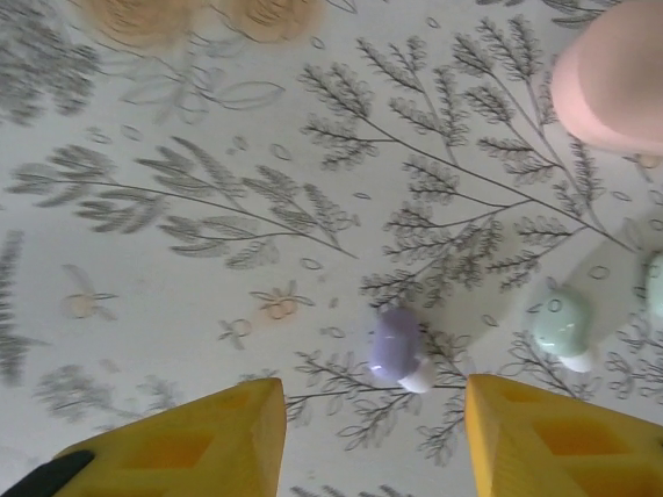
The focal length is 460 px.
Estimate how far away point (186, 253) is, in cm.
14.5
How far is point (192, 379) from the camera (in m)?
0.146
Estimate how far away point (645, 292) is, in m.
0.150
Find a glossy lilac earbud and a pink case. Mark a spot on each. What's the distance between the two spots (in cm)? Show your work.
Glossy lilac earbud: at (398, 360), depth ≈ 13.6 cm
Pink case: at (647, 83), depth ≈ 12.2 cm
Difference in the image plane ≈ 10.3 cm
Depth difference = 13.6 - 12.2 = 1.4 cm
Straight-line distance = √(difference in the image plane² + depth difference²) = √(10.3² + 1.4²) = 10.4 cm
